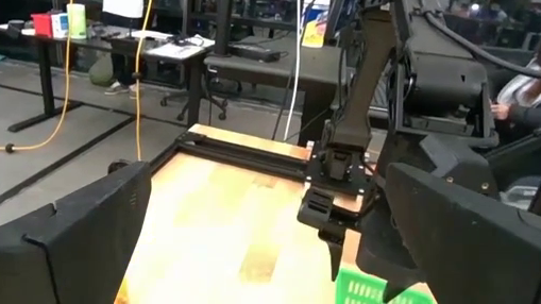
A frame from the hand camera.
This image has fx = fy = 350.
Input: The green basket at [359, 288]: lateral and vertical shift needed to align the TCP in mm? A rough figure will do.
Output: right by 154, then down by 291
Input: How far must I push the gripper forward so the fingertips line up with the green basket in mm? A rough figure will do. Leave out the unit.
Output: 230
